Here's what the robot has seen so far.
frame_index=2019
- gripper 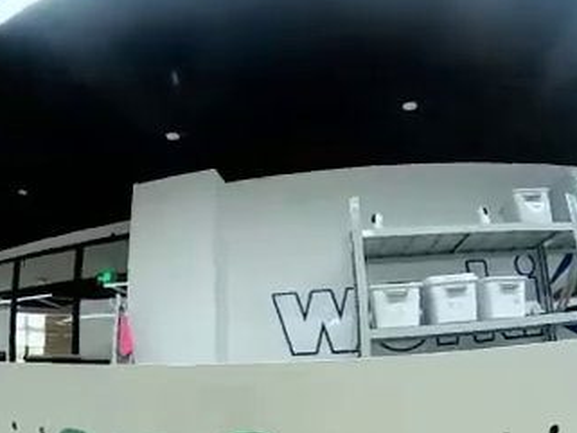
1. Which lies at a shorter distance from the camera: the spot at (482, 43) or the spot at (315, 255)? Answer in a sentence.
The spot at (482, 43) is nearer the lens.
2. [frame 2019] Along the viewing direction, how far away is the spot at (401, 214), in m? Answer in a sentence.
I'd estimate 2.82 meters.
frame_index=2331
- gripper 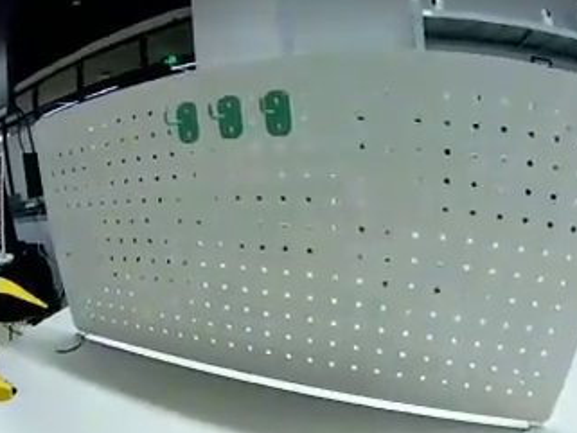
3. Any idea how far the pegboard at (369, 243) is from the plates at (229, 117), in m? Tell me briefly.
Roughly 0.18 meters in a straight line.
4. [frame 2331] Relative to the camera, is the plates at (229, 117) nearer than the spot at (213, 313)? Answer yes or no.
Yes.
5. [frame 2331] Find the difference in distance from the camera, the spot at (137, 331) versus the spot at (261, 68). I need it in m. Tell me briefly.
0.15 meters farther.
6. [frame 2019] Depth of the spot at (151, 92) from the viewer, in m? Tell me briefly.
Estimated at 2.24 meters.
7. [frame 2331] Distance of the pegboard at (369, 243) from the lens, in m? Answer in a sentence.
Its depth is about 0.35 meters.
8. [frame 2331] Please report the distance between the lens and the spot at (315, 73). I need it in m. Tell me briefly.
Estimated at 0.34 meters.
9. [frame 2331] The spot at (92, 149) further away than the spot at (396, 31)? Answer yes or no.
No.
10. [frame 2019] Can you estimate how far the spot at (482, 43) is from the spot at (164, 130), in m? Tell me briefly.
About 2.18 meters, straight-line.
